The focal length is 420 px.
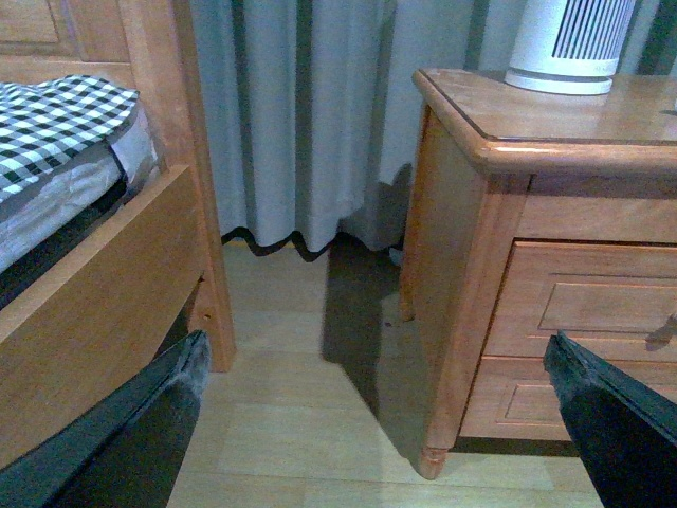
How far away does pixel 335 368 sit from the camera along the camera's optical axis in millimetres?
771

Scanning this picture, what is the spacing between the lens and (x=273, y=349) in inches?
31.75

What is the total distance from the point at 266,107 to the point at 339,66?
0.17 metres

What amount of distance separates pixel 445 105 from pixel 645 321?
300 mm

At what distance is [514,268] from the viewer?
39.7cm

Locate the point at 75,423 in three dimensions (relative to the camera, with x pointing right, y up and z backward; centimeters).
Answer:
(-4.3, -2.7, -6.9)

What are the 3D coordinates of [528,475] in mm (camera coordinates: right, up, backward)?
(270, -306, -594)

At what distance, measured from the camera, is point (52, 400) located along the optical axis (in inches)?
11.33

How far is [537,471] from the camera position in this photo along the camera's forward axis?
0.60 meters

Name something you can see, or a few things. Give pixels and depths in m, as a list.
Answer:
- black-and-white checked cover (53, 118): 0.375 m

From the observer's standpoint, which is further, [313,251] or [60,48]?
[313,251]

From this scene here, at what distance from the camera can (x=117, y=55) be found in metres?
0.46

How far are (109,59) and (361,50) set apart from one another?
529mm

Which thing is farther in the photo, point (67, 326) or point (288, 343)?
point (288, 343)

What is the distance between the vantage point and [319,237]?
1066mm

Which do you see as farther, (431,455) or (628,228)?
(431,455)

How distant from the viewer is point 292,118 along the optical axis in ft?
3.01

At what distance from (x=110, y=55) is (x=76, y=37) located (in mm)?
38
